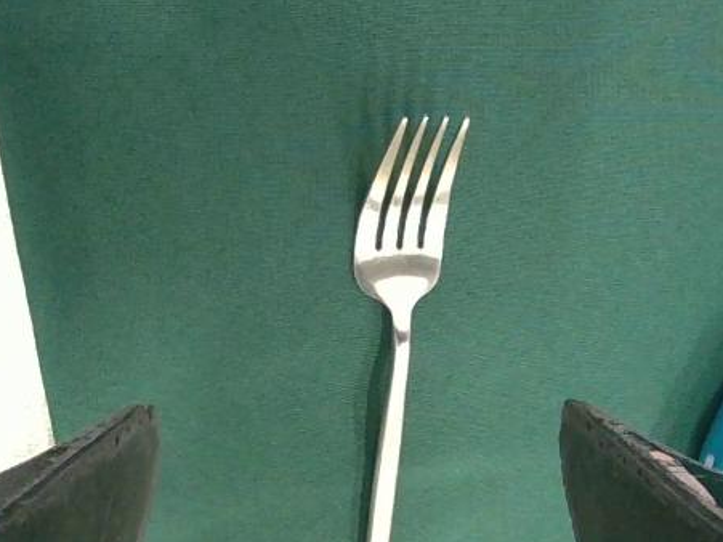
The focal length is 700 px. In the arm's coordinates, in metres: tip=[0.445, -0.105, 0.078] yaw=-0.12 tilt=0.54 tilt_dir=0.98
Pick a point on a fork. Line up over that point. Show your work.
Fork: at (398, 239)
Where the gripper would land: (301, 313)
Error right in the image: about 0.029 m
Error up in the image: about 0.021 m
Image right, in the arm's axes = (cos(yaw), sin(yaw)) = (cos(-0.12), sin(-0.12)) = (0.993, -0.120)
Image up, in the arm's axes = (-sin(yaw), cos(yaw)) = (0.120, 0.993)
Move = error right * image right + error up * image up = 0.029 * (0.993, -0.120) + 0.021 * (0.120, 0.993) = (0.031, 0.017) m
Target = tip + move = (0.445, -0.105) + (0.031, 0.017) = (0.476, -0.088) m
Distance to move = sqrt(0.031^2 + 0.017^2) = 0.035 m
Lined up before the move (within 0.02 m)? 0.035 >= 0.02, so no
